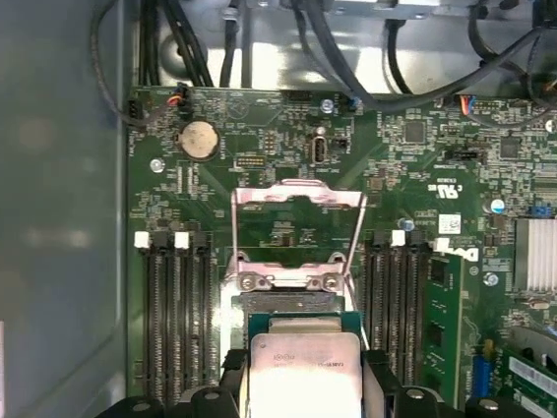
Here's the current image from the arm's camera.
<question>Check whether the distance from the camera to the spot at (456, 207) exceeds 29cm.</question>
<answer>No</answer>
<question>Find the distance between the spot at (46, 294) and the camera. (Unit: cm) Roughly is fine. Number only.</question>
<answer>14</answer>
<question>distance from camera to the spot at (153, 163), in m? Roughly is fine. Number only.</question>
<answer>0.22</answer>
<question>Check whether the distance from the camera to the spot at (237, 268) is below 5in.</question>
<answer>No</answer>
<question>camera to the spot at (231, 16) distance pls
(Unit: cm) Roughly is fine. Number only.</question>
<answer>23</answer>
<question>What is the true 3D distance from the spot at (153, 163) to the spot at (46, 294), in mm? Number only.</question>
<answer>95</answer>
